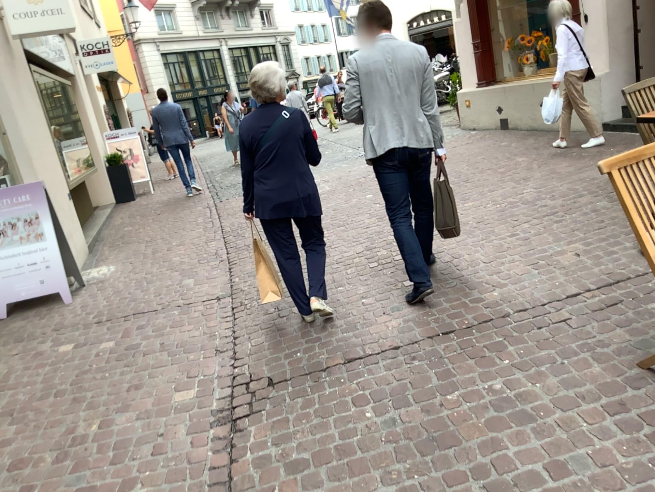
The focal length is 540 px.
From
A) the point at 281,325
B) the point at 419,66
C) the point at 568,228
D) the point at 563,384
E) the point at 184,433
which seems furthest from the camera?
the point at 568,228

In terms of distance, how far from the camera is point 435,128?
10.9ft

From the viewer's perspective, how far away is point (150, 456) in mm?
2496

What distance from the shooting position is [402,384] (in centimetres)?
259

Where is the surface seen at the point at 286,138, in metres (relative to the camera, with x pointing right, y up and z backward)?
(-0.20, 0.61, -3.08)

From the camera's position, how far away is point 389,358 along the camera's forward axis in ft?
9.32

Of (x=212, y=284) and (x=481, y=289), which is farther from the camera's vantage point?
(x=212, y=284)

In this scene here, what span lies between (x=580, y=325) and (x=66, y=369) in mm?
3097

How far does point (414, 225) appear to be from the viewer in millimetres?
3371

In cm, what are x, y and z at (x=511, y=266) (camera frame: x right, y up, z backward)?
(123, -13, -351)

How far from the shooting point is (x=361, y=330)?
322cm

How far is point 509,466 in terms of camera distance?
194 centimetres

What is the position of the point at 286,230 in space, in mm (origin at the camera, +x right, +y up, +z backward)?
(-219, 97, -3373)

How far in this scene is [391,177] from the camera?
334 centimetres

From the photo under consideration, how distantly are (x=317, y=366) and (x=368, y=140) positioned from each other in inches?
53.9

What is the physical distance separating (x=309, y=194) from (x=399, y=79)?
851mm

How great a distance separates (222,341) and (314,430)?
1313 millimetres

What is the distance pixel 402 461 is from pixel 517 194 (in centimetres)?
344

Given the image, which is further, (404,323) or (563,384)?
(404,323)

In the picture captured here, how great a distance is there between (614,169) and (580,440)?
1.04 meters

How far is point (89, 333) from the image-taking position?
13.4 feet

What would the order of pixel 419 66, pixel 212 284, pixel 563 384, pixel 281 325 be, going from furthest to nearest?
pixel 212 284, pixel 281 325, pixel 419 66, pixel 563 384

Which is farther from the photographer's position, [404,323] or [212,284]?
[212,284]
